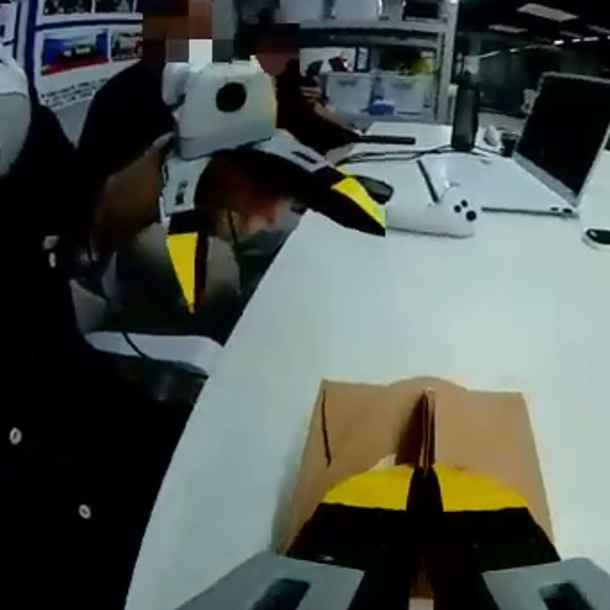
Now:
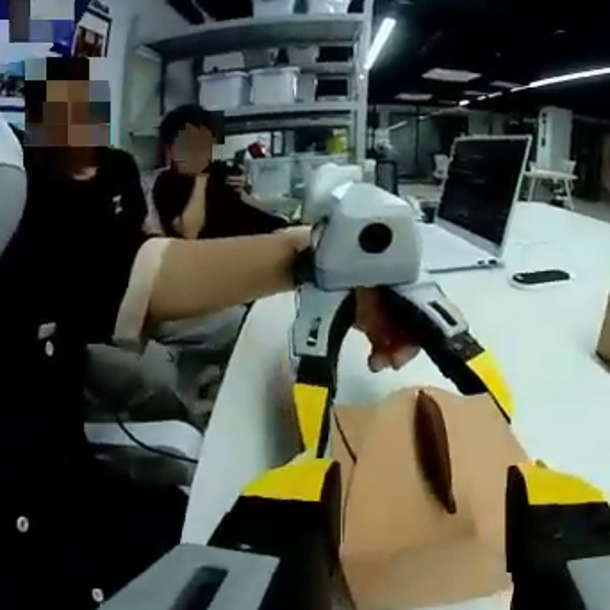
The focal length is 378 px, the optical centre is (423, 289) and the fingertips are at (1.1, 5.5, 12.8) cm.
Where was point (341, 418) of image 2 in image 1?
[331, 403]
